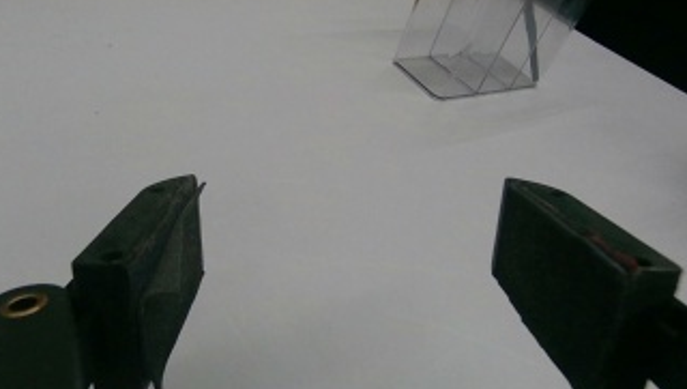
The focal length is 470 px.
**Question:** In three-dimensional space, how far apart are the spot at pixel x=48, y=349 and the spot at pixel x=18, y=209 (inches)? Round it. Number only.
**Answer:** 6

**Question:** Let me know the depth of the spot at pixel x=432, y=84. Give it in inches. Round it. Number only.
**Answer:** 14

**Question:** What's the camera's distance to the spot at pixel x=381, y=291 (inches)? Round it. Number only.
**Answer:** 8

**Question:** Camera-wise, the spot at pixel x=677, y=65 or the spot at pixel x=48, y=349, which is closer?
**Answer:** spot at pixel x=48, y=349

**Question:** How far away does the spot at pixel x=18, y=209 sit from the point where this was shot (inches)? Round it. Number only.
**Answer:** 7

